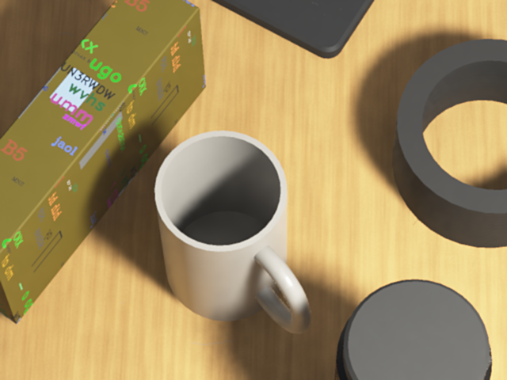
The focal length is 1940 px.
What's the minimum gripper opening that fits around the mug? In cm, please.
6.5 cm.

Give the depth of the mug relative to the camera. In cm, please.
105.1 cm.

